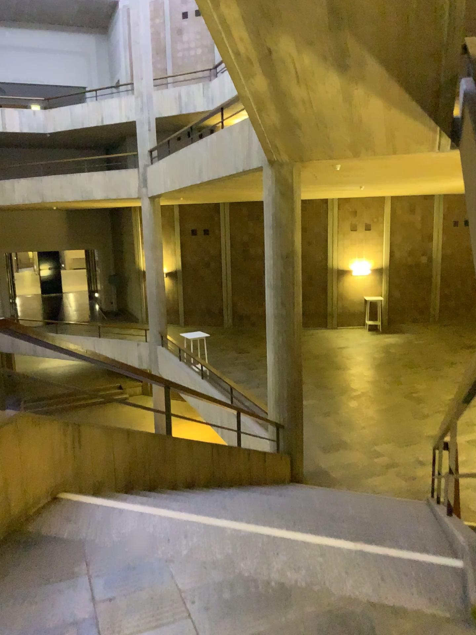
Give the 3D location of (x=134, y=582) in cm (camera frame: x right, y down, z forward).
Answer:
(-39, 104, 201)

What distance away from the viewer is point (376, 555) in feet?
7.03

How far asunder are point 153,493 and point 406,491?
2379 mm

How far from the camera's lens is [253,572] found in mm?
2049

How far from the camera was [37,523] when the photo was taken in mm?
2439

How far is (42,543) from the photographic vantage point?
2285 mm

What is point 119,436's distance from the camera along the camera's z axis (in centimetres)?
334

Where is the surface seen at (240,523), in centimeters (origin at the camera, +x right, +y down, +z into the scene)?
(2, 97, 241)

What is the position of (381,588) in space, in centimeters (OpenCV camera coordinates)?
(53, 102, 194)

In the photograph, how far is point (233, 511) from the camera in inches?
110

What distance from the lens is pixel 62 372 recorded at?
9.55ft

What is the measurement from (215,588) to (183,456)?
7.60 ft

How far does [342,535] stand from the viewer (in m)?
2.30

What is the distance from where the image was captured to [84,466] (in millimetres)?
2963
